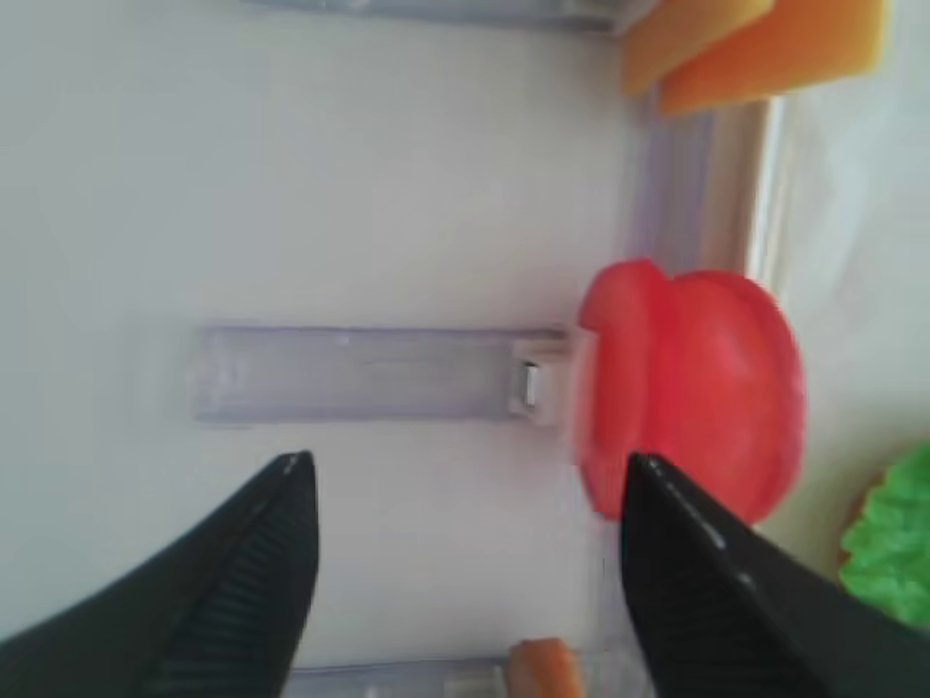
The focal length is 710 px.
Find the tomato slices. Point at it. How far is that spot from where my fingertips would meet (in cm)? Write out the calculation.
Where the fingertips would meet: at (472, 481), depth ~ 12.1 cm
Tomato slices: at (690, 394), depth ~ 20.5 cm
Ahead = object depth - fingertip depth = 20.5 - 12.1 = 8.4 cm
Right of the fingertips ~ 6.3 cm
Down from the fingertips ~ -0.6 cm
Straight-line distance = sqrt(ahead**2 + right**2 + down**2) = sqrt(8.4**2 + 6.3**2 + (-0.6)**2) = 10.5 cm
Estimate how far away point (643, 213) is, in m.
0.260
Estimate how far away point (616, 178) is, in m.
0.258
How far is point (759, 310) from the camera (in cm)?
19.8
